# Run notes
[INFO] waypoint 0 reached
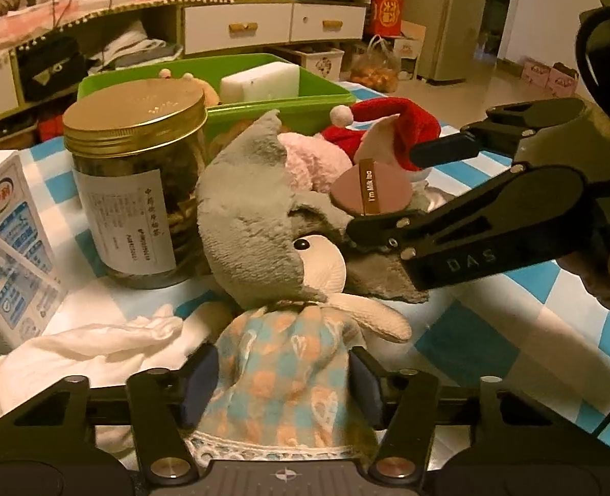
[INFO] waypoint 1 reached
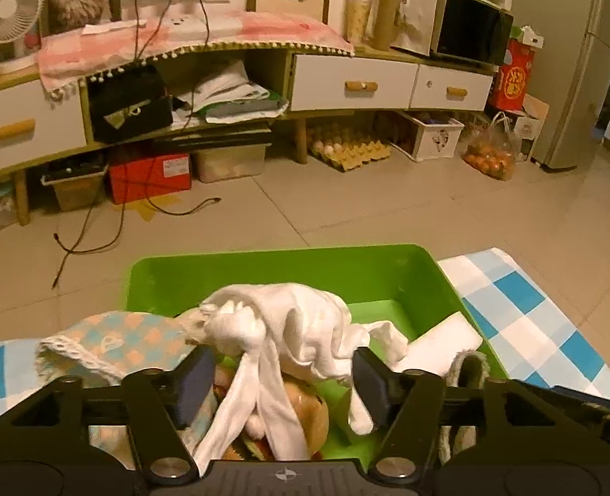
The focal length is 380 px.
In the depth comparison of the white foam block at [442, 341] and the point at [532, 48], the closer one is the white foam block at [442, 341].
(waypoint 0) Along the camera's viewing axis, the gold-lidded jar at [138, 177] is 17.1 centimeters out.
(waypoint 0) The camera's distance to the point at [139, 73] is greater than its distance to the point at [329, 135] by 6.1 centimeters.
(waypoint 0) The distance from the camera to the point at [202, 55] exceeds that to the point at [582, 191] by 101.3 centimeters.
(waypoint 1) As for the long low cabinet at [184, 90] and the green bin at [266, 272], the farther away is the long low cabinet.
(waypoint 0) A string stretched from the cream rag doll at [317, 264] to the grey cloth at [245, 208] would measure 4.5 centimeters.
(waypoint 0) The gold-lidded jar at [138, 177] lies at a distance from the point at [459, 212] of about 14.9 centimeters.
